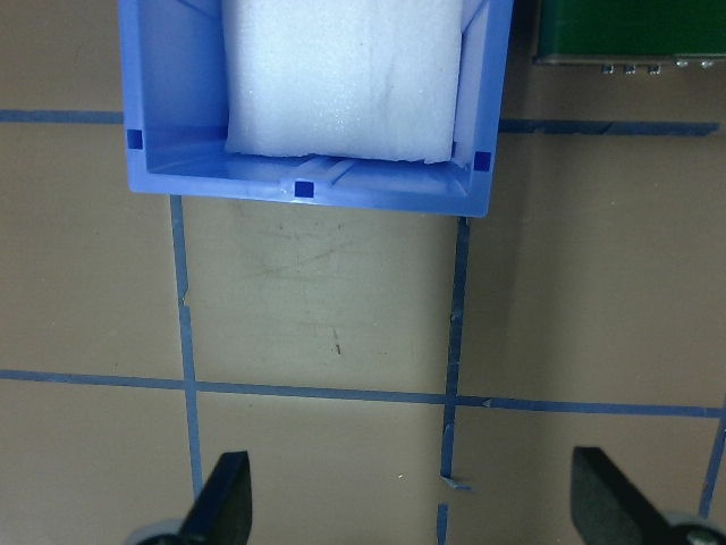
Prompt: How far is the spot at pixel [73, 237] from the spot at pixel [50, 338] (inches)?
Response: about 4.1 inches

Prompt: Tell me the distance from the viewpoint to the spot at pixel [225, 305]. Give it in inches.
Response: about 18.3 inches

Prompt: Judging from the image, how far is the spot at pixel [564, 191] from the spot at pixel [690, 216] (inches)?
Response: about 4.0 inches

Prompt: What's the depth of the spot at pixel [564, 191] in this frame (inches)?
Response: about 16.3 inches

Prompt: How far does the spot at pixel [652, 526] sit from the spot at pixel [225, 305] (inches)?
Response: about 15.7 inches

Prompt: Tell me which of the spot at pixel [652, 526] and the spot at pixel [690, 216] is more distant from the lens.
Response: the spot at pixel [690, 216]

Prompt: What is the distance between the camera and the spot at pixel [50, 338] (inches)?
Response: about 19.1 inches

